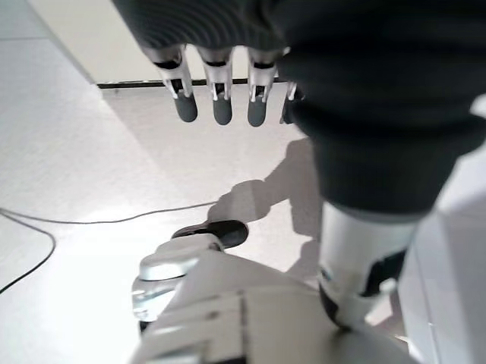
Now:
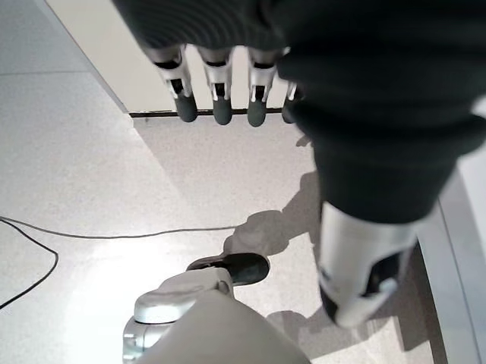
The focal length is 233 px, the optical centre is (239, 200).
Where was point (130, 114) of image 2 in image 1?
[98, 85]
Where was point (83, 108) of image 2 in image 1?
[46, 78]
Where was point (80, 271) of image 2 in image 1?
[64, 247]
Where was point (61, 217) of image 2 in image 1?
[36, 195]
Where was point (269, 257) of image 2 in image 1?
[249, 223]
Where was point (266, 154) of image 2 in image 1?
[243, 125]
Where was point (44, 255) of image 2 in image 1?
[23, 235]
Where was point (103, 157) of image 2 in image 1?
[74, 131]
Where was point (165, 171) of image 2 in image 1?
[142, 145]
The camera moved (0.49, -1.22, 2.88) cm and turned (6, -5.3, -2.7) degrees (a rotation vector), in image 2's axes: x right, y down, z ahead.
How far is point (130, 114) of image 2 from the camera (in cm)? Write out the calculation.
Match in image 1: (98, 85)
Lens distortion: small
Without the rotation = (98, 85) rotated by (-6, 5.3, 2.7) degrees = (136, 113)
Parallax in x = 136 - 130 = 6 px, too small to triangulate
Depth ≈ 65.6 cm
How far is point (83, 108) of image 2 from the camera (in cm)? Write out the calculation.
Match in image 1: (46, 78)
Lens distortion: small
Without the rotation = (46, 78) rotated by (-6, 5.3, 2.7) degrees = (92, 107)
Parallax in x = 92 - 83 = 9 px, too small to triangulate
Depth ≈ 66.7 cm
